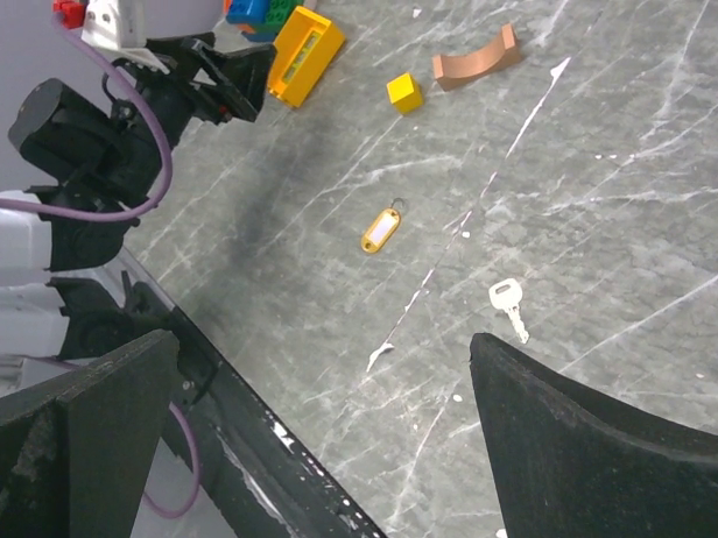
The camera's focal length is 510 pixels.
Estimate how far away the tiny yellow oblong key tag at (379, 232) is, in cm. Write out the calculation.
Real size: about 5.2 cm
Edge pixels: (364, 251), (397, 210)
Size in pixels = sqrt((397 - 364)^2 + (251 - 210)^2) = 53 px
Depth = focal length * real size / size in pixels = 510 * 5.2 / 53 = 50.0 cm
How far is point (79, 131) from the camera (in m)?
0.410
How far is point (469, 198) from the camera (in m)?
0.459
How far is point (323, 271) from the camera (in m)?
0.531
